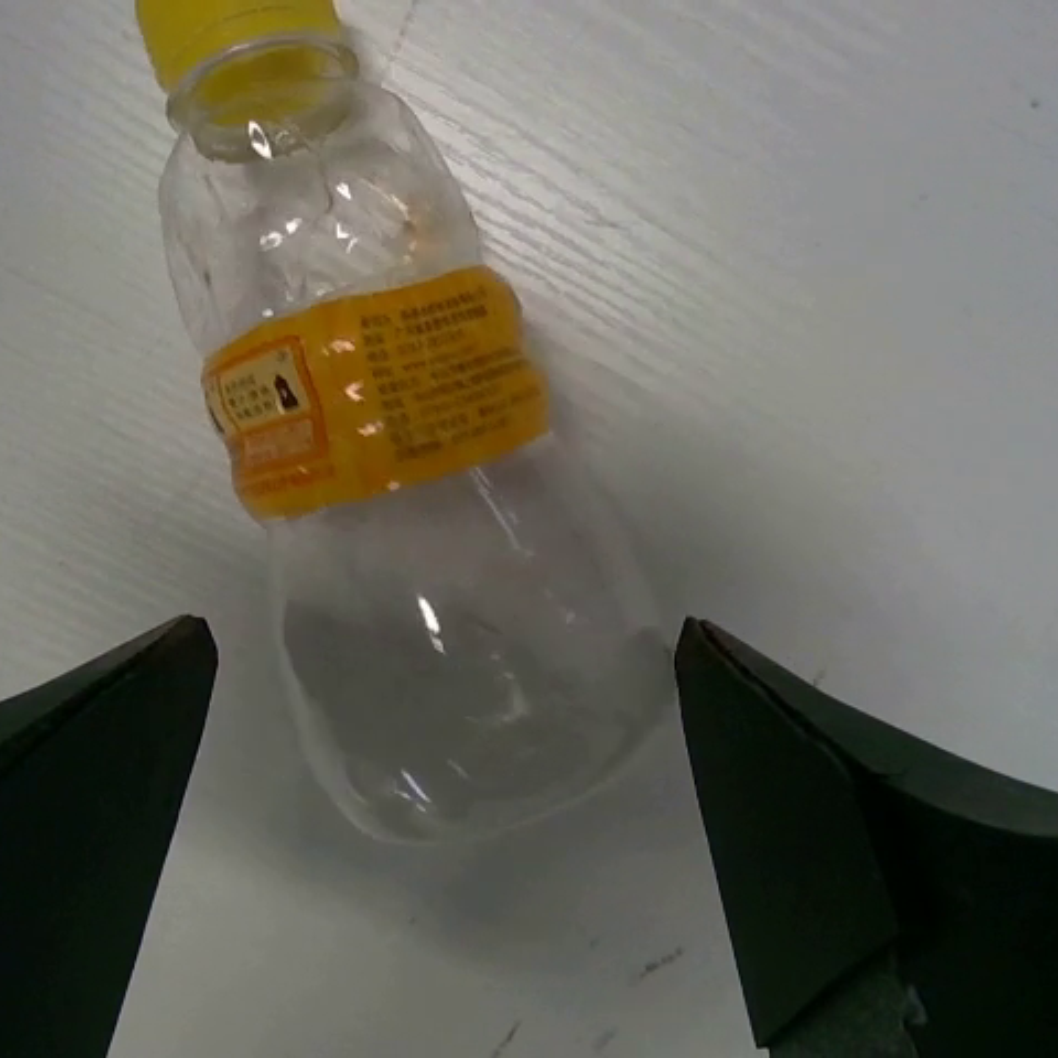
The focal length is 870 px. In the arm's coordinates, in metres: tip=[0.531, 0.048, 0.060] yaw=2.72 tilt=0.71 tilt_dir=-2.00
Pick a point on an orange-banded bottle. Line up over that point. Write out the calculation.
Orange-banded bottle: pixel (474, 660)
Where the gripper would land: (447, 603)
Error right in the image ≈ 0.005 m
Error up in the image ≈ -0.012 m
Image right, in the arm's axes = (cos(yaw), sin(yaw)) = (cos(2.72), sin(2.72)) = (-0.912, 0.409)
Image up, in the arm's axes = (-sin(yaw), cos(yaw)) = (-0.409, -0.912)
Move = error right × image right + error up × image up = 0.005 × (-0.912, 0.409) + (-0.012) × (-0.409, -0.912) = (0.000, 0.013) m
Target = tip + move = (0.531, 0.048) + (0.000, 0.013) = (0.531, 0.061) m
Length of the move = √(0.000² + 0.013²) = 0.013 m
Lined up to begin with (within 0.02 m)? 0.013 < 0.02, so yes
